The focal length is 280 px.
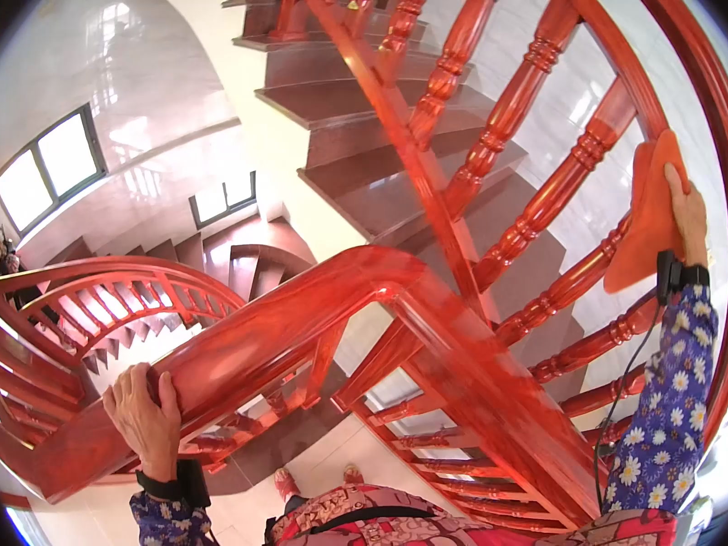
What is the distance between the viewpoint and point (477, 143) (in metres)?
0.428

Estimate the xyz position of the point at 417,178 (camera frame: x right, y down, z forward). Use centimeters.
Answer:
(10.8, -19.3, 54.4)

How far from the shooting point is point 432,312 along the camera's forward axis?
1.382ft

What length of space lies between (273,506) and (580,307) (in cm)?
195.3

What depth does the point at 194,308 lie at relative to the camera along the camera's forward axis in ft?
7.817

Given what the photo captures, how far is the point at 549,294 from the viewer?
44.8 centimetres

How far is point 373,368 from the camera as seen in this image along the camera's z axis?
0.672 metres

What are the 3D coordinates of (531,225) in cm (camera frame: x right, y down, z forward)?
(28.9, -8.4, 41.7)

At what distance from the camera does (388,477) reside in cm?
100.4

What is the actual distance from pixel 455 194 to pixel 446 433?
0.575 meters

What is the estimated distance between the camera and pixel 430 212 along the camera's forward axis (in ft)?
1.819

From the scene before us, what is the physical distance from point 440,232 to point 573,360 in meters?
0.399

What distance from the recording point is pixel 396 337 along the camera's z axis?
520 millimetres

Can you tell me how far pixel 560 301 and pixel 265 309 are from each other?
19.56 inches

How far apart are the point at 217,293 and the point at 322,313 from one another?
232.2cm

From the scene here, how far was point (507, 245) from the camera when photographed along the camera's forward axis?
1.550 ft

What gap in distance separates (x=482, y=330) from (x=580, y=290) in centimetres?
20.2

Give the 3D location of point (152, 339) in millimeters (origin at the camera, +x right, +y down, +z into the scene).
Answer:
(-1807, 556, 1837)
